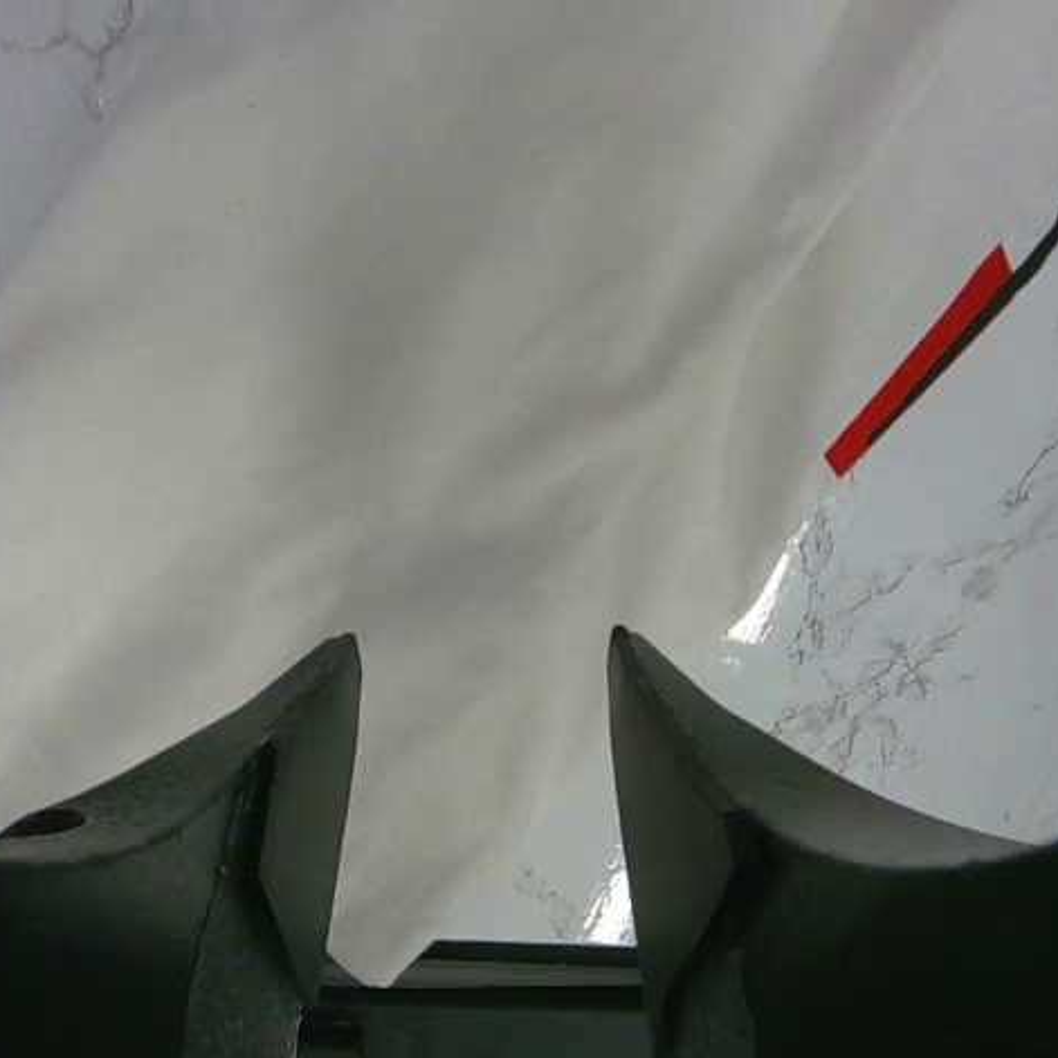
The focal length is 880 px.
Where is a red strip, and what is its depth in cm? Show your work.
Position in the image: (993, 275)
Endpoints: (832, 468), (1005, 259)
Size in pixels = sqrt((1005 - 832)^2 + (468 - 259)^2) = 271 px
Real size: about 7.2 cm
Depth = focal length * real size / size in pixels = 880 * 7.2 / 271 = 23.4 cm
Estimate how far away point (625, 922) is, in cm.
32.3
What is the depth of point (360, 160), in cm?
19.8
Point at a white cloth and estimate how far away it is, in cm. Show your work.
Position in the image: (448, 331)
Endpoints: (126, 100), (745, 598)
Size in pixels = sqrt((745 - 126)^2 + (598 - 100)^2) = 794 px
Real size: about 20.9 cm
Depth = focal length * real size / size in pixels = 880 * 20.9 / 794 = 23.2 cm
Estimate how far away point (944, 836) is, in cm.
6.8
